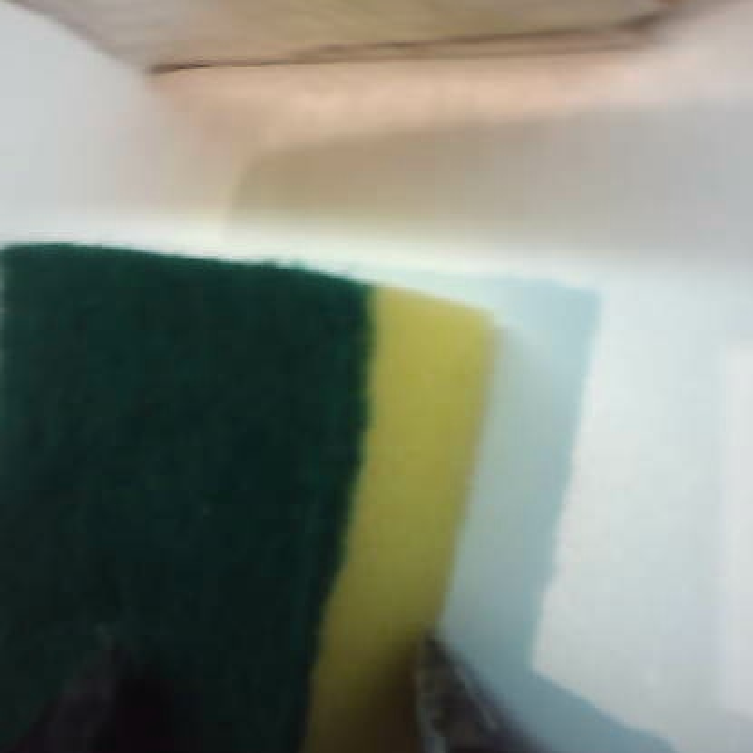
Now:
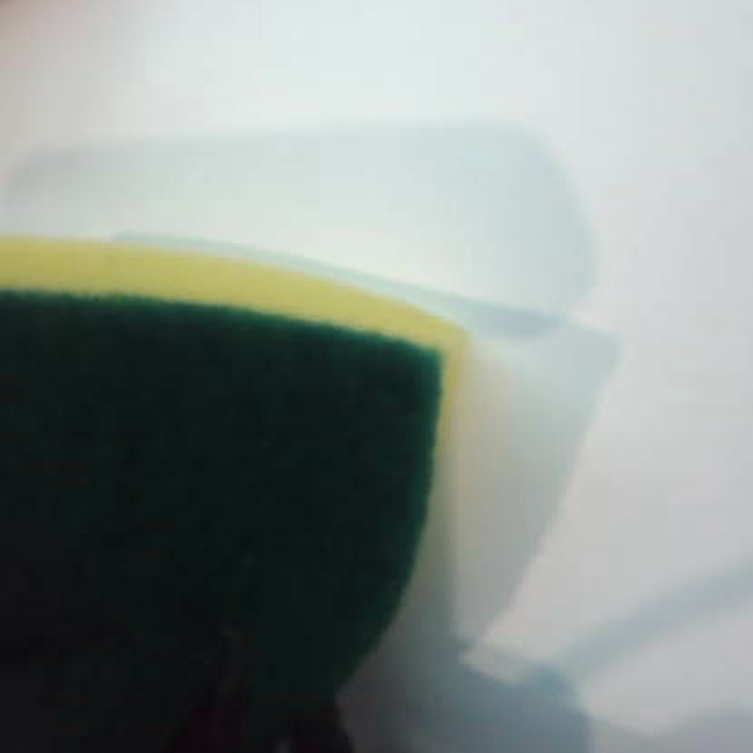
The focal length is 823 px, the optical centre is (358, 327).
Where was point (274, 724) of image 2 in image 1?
on the gripper
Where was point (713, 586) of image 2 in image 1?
out of view
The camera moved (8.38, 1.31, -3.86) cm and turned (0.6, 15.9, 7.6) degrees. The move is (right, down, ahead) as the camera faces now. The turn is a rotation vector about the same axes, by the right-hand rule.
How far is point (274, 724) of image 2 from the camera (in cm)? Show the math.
In image 1: it moves with the camera, so can't triangulate
Depth by eye ≈ 8.5 cm
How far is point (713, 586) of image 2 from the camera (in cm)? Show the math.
In image 1: out of view, so can't triangulate
Depth by eye ≈ 8.5 cm
